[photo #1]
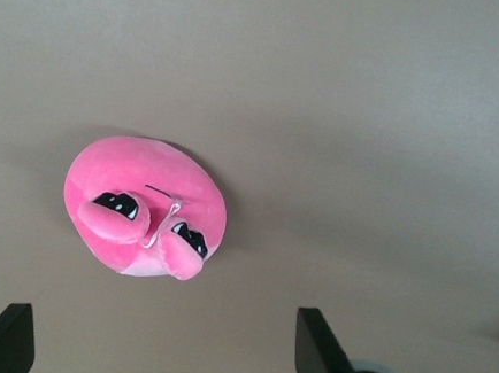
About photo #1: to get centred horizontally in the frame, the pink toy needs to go right.
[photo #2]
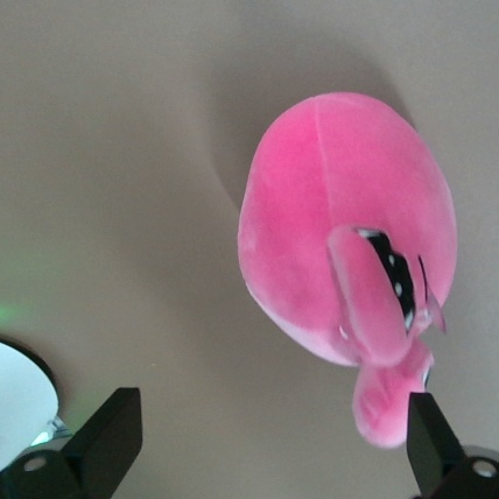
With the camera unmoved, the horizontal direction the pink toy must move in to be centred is left.
